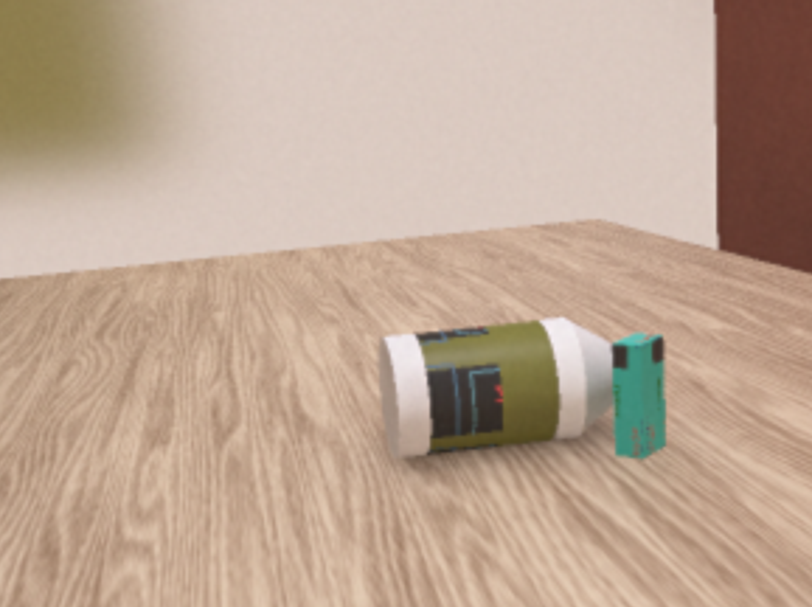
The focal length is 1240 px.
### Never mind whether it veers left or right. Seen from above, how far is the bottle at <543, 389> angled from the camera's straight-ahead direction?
81°

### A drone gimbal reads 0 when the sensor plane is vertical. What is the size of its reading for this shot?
9°

